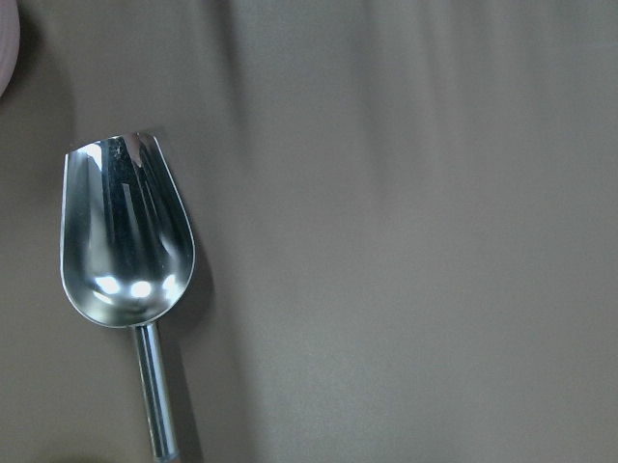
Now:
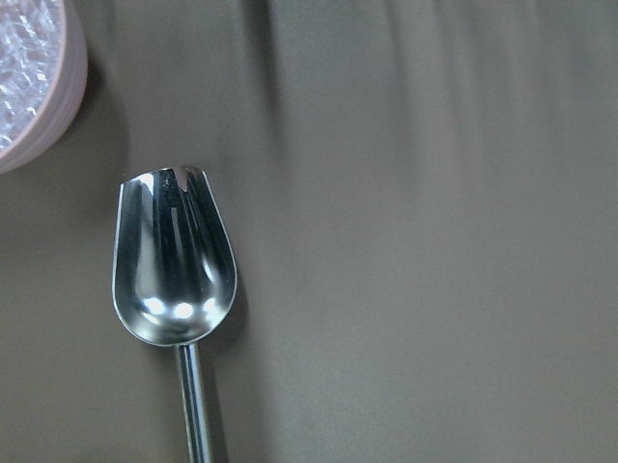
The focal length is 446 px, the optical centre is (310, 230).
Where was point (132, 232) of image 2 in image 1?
[81, 207]
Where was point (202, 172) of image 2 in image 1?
[154, 139]
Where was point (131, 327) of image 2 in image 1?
[83, 309]
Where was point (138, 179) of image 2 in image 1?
[84, 151]
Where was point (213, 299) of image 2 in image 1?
[173, 276]
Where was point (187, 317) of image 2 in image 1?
[145, 296]
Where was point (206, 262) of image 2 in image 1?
[163, 237]
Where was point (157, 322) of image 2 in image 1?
[112, 302]
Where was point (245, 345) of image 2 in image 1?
[213, 324]
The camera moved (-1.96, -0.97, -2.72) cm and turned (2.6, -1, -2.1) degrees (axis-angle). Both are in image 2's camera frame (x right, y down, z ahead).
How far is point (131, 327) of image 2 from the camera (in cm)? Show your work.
Match in image 1: (83, 309)
Lens distortion: small
Without the rotation = (83, 309) rotated by (-2.6, 1, 2.1) degrees = (88, 321)
Parallax in x = 88 - 131 = -43 px
Pixels from centre = 88 - 310 = -222 px
Depth = (focal length · move right - pixels from centre · move ahead) / parallax = (446 · (-1.96) - (-222) · (-2.72)) / (-43) = (-874.16 - 603.84) / (-43) = -1478 / (-43) = 34.4 cm
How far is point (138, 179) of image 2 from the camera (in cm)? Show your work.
Match in image 1: (84, 151)
Lens distortion: small
Without the rotation = (84, 151) rotated by (-2.6, 1, 2.1) degrees = (98, 164)
Parallax in x = 98 - 138 = -40 px
Pixels from centre = 98 - 310 = -212 px
Depth = (focal length · move right - pixels from centre · move ahead) / parallax = (446 · (-1.96) - (-212) · (-2.72)) / (-40) = (-874.16 - 576.64) / (-40) = -1450.8 / (-40) = 36.3 cm
